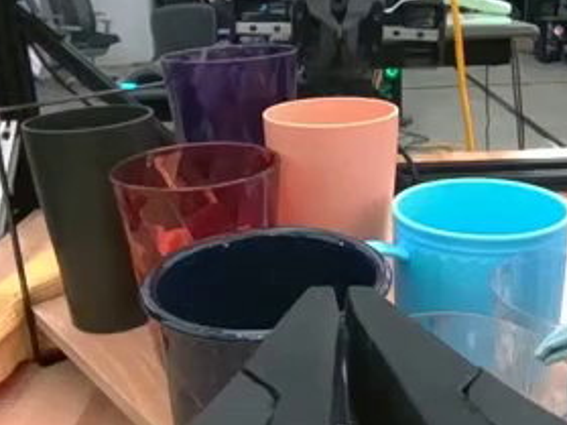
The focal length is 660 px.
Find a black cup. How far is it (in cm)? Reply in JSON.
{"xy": [80, 141], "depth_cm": 37.0}
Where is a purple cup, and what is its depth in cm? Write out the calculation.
Pixel: (230, 80)
Edge pixels: (169, 94), (293, 94)
Span in pixels = 293 - 169 = 124 px
Actual span ≈ 7.9 cm
Depth = focal length × actual span / span in pixels = 660 × 7.9 / 124 = 42.0 cm
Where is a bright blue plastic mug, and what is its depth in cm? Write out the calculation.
Pixel: (464, 249)
Edge pixels: (396, 238), (565, 263)
Span in pixels = √((565 - 396)² + (263 - 238)²) = 171 px
Actual span ≈ 7.9 cm
Depth = focal length × actual span / span in pixels = 660 × 7.9 / 171 = 30.5 cm
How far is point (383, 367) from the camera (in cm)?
8.0
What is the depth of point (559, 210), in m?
0.321
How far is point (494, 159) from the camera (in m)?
0.835
